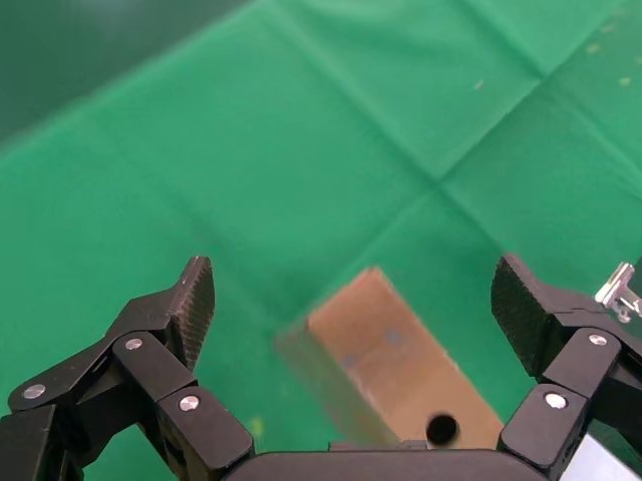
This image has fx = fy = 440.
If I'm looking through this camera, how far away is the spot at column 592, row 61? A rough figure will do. 0.66 m
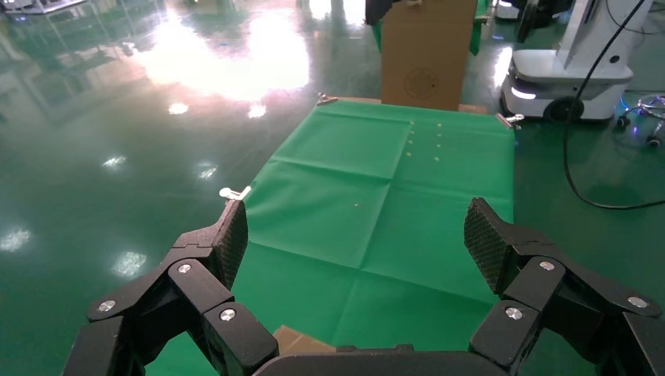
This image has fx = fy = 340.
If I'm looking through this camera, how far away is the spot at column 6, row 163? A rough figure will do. 1.86 m
